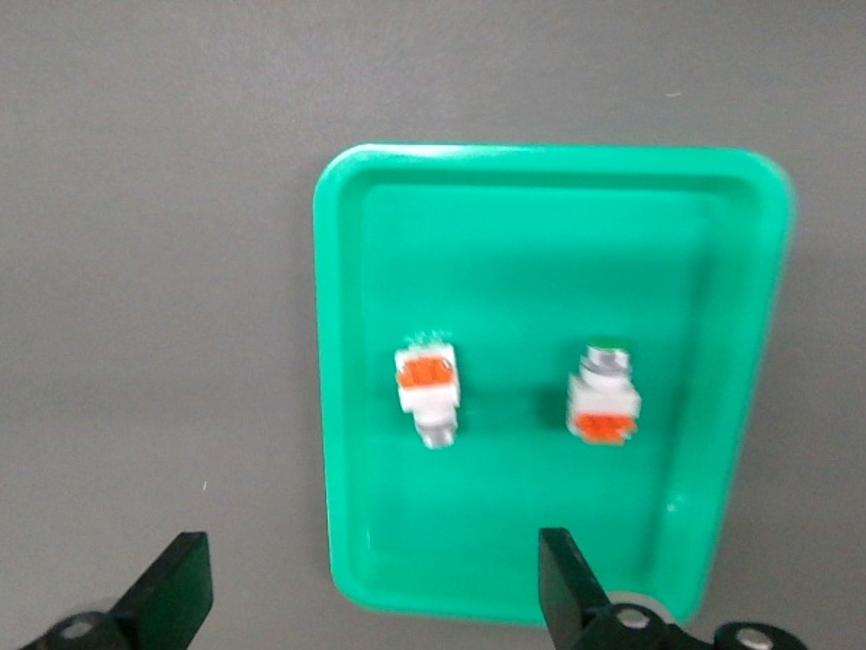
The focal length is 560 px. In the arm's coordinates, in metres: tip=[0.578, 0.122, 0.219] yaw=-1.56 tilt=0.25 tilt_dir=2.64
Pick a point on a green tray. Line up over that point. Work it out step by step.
Green tray: at (509, 253)
Going straight down, the gripper lands at: (435, 356)
Error right in the picture ≈ 0.046 m
Error up in the picture ≈ 0.061 m
Picture right, in the arm's axes = (cos(yaw), sin(yaw)) = (cos(-1.56), sin(-1.56)) = (0.011, -1.000)
Picture up, in the arm's axes = (-sin(yaw), cos(yaw)) = (1.000, 0.011)
Move = error right × picture right + error up × picture up = 0.046 × (0.011, -1.000) + 0.061 × (1.000, 0.011) = (0.062, -0.045) m
Goal = tip + move = (0.578, 0.122) + (0.062, -0.045) = (0.640, 0.077) m
Distance to move = √(0.062² + (-0.045)²) = 0.077 m
Lined up already (within 0.02 m)? 0.077 ≥ 0.02, so no
